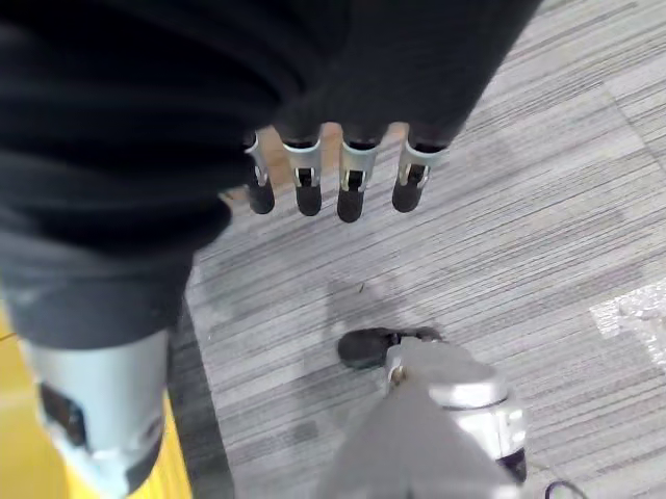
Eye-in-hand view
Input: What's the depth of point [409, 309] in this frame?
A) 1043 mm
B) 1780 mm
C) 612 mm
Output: C
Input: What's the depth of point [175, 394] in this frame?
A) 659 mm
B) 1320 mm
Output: A
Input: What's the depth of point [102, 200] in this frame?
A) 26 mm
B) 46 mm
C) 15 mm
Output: B
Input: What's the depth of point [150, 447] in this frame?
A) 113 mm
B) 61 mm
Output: A
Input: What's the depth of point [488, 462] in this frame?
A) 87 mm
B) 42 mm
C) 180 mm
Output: C
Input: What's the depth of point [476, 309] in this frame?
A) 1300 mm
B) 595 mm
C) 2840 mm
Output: B
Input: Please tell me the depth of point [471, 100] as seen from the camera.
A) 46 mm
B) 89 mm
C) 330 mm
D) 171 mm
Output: B
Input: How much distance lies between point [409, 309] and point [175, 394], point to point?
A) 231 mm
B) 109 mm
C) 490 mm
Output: C
